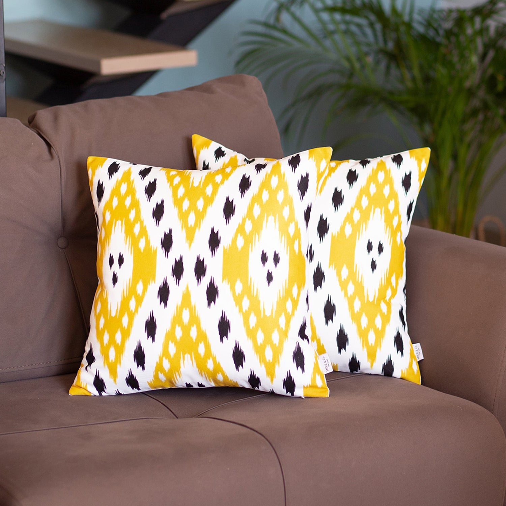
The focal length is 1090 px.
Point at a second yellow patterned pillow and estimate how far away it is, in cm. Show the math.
Location: (356, 256)
Edges: (332, 161), (386, 374)
Span in the image = sqrt((386 - 332)^2 + (374 - 161)^2) = 220 px
Real span ≈ 41.1 cm
Distance = focal length * real span / span in the image = 1090 * 41.1 / 220 = 203.6 cm
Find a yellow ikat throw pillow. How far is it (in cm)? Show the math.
Location: (203, 279)
Edges: (138, 390), (304, 151)
Span in the image = sqrt((304 - 138)^2 + (390 - 151)^2) = 291 px
Real span ≈ 50.9 cm
Distance = focal length * real span / span in the image = 1090 * 50.9 / 291 = 190.7 cm
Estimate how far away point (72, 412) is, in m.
1.872
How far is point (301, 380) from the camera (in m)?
1.884
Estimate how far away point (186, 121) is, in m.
2.212
